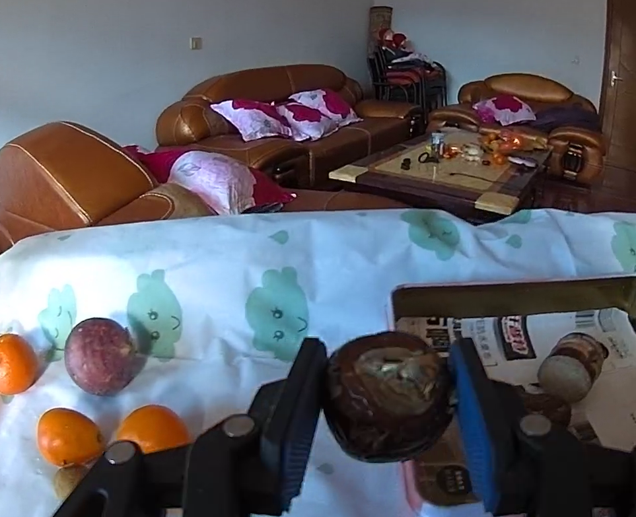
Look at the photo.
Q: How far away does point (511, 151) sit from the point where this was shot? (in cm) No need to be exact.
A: 187 centimeters
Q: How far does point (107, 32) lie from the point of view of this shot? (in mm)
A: 1902 millimeters
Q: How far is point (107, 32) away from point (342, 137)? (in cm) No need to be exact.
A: 171 centimeters
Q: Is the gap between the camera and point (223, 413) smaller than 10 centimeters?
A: no
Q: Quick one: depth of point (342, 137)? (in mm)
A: 2619 millimeters
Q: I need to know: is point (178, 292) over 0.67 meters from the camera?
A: no
